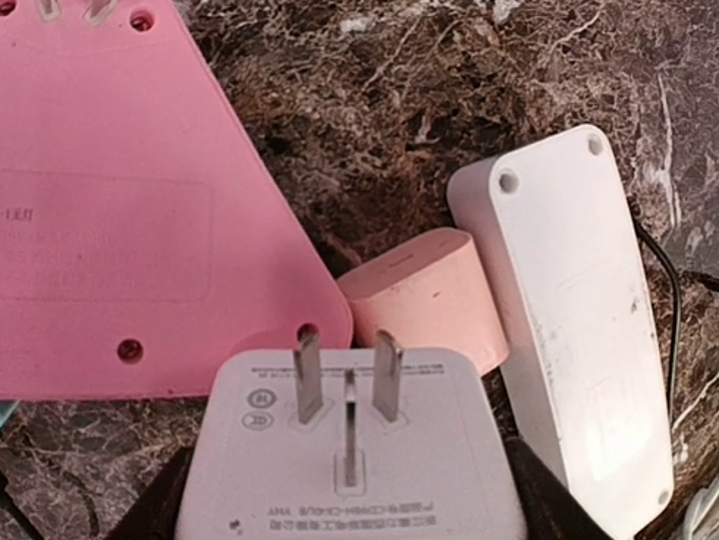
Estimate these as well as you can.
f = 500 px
Which direction, right or left, in the image should the white three-pin adapter @ column 352, row 440 be carried to place it onto the pink triangular socket block @ column 63, row 190?
Left
If the white power strip @ column 571, row 320 were removed, would the number of items to the left of the gripper, from the camera's view, go down?
No
Sweeping a vertical line from the image's left edge toward its right, would it reach the white power strip @ column 571, row 320 before the pink triangular socket block @ column 63, row 190?
No
If you cropped rows off the top of the photo one at a time, which of the white power strip @ column 571, row 320 or the pink triangular socket block @ column 63, row 190 would disappear first?
The pink triangular socket block
